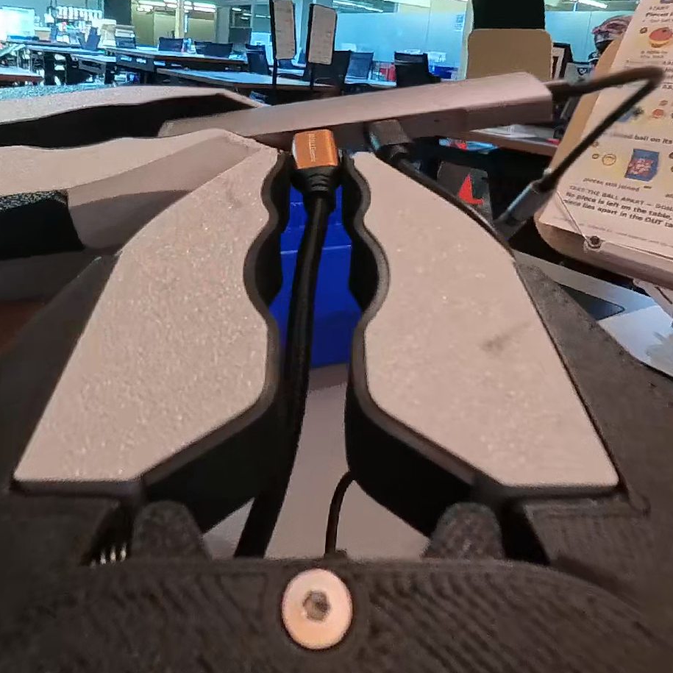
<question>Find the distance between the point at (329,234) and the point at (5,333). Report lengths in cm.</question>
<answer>~42.6 centimeters</answer>
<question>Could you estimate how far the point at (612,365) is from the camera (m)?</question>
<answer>~0.081 meters</answer>
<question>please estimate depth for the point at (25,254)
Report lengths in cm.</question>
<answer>~12.9 centimeters</answer>
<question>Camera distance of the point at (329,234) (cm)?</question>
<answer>~55.8 centimeters</answer>
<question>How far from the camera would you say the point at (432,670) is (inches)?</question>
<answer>~2.1 inches</answer>
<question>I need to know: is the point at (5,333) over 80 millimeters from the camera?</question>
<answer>yes</answer>
